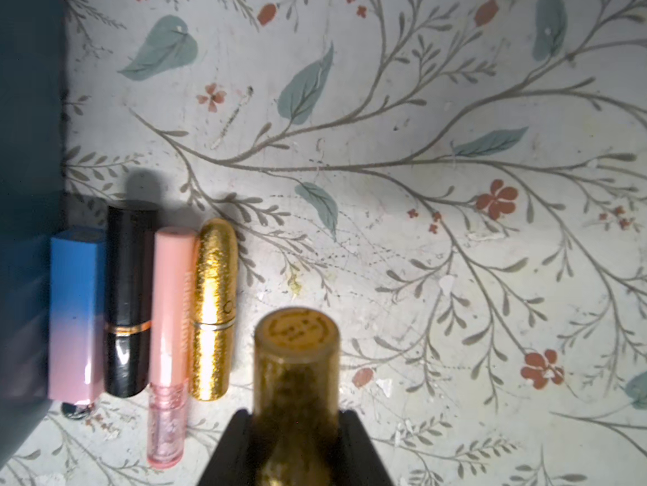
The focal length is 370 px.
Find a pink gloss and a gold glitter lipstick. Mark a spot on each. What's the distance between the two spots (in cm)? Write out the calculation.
Pink gloss: pixel (177, 241), depth ≈ 15.3 cm
Gold glitter lipstick: pixel (217, 243), depth ≈ 15.1 cm
Difference across the image ≈ 1.7 cm
Depth difference = 15.3 - 15.1 = 0.2 cm
Distance = sqrt(difference across the image^2 + depth difference^2) = sqrt(1.7^2 + 0.2^2) = 1.7 cm
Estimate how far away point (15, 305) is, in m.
0.14
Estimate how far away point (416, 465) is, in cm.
18.1
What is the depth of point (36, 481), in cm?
19.6
